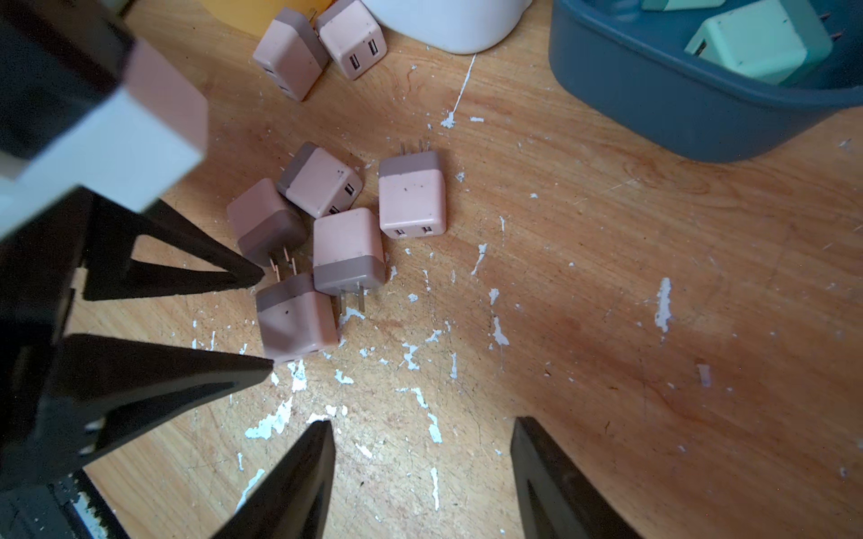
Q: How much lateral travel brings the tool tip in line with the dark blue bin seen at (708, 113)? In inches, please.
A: Right 5.3 in.
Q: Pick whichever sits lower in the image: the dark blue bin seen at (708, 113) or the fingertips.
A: The fingertips.
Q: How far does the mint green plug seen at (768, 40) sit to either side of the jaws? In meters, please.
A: Right 0.179 m.
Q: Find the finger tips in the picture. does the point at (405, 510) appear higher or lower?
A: Lower.
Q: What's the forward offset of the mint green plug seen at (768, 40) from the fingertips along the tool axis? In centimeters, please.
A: 12.7 cm.
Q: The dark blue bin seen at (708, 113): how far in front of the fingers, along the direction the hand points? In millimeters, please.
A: 94 mm.
